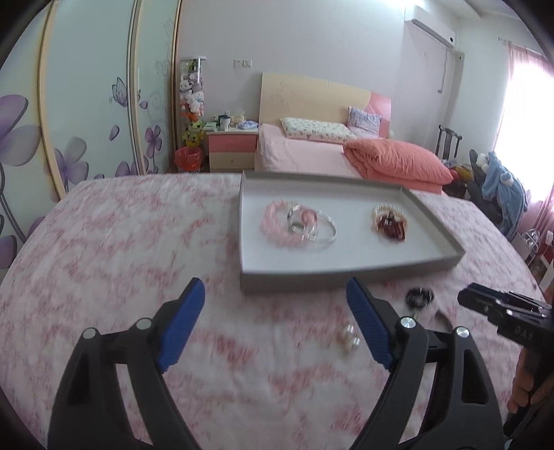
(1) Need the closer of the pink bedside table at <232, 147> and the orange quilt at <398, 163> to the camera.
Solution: The orange quilt
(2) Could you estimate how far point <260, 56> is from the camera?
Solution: 5.2 feet
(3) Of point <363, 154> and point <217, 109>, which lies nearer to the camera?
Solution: Point <363, 154>
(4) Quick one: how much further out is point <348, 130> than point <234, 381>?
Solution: 5.6 feet
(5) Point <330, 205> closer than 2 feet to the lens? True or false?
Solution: True
